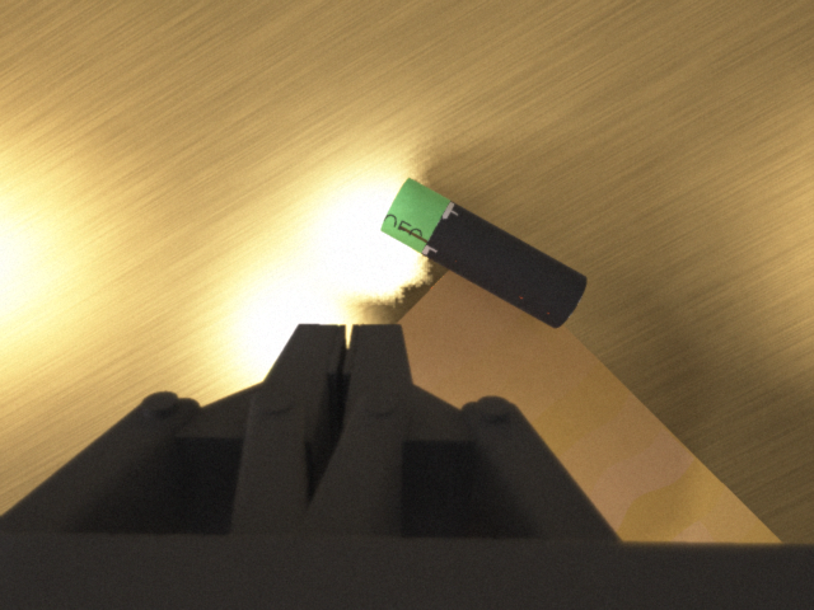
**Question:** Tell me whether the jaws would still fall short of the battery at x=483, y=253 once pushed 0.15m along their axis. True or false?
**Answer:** false

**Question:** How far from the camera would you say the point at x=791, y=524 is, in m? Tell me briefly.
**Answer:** Around 0.220m.

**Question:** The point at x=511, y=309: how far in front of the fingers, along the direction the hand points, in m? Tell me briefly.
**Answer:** 0.101m ahead.

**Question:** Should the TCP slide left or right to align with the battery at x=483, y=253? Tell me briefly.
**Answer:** It's right for the battery at x=483, y=253.

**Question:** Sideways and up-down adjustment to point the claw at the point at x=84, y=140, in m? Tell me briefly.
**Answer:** 0.109m left and 0.021m up in the end effector's frame.

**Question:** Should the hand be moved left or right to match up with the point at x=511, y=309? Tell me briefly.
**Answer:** Hmm, right.

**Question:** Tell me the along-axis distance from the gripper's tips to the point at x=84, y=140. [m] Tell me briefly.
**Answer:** 0.127m or so.

